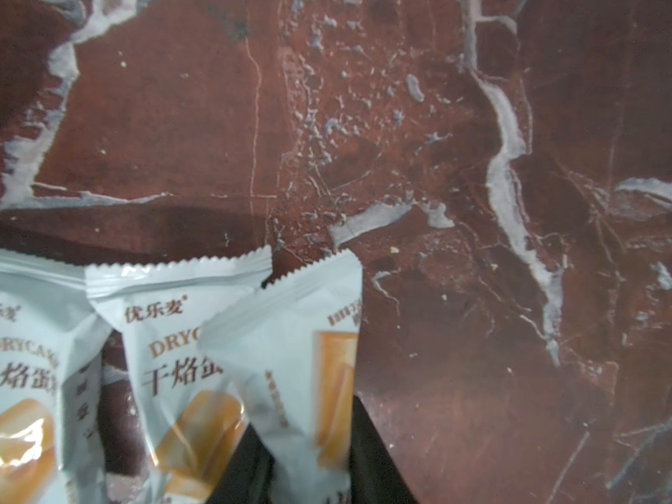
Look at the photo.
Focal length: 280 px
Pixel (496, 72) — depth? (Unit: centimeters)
11.6 cm.
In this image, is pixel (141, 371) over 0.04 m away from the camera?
Yes.
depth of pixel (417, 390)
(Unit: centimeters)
12.0 cm.
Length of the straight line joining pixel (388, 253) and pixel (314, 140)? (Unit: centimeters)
4.9 cm.
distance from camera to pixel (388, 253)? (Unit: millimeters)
114 mm.
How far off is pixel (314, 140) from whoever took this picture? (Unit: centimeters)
10.5 cm.
